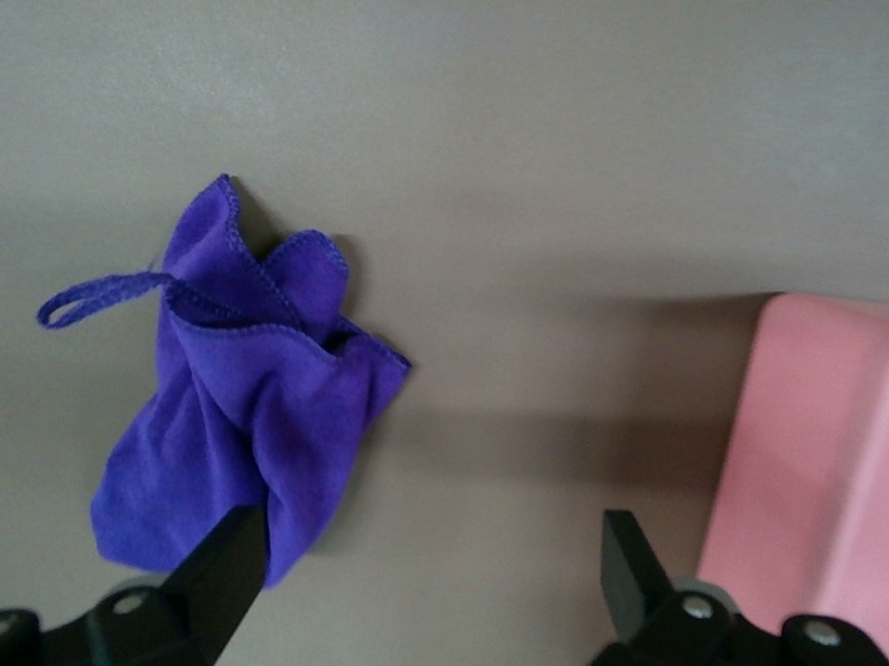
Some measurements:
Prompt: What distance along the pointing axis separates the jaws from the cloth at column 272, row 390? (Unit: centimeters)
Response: Still 8.4 cm.

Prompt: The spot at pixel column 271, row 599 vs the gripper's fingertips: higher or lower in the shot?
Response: In the shot, the spot at pixel column 271, row 599 appears lower than the gripper's fingertips.

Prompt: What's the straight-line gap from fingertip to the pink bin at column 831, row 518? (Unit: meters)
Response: Something like 0.128 m.

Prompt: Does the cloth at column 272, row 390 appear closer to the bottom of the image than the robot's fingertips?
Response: No.

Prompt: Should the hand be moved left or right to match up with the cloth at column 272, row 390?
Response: From what I can see, left.

